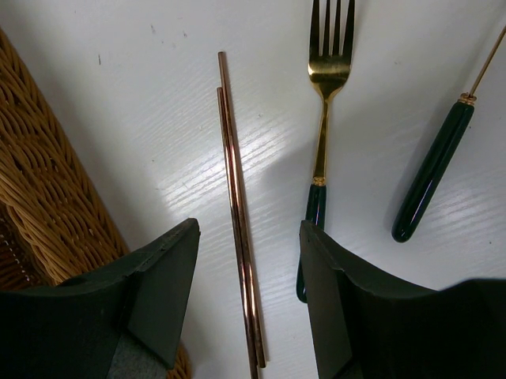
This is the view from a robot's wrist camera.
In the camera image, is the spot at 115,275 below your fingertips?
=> Yes.
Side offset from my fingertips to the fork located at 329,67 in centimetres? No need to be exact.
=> About 4 cm right, I think.
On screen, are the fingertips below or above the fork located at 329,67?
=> The fingertips appear below the fork located at 329,67 in the shot.
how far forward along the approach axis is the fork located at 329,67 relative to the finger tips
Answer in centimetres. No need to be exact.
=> Around 9 cm forward.
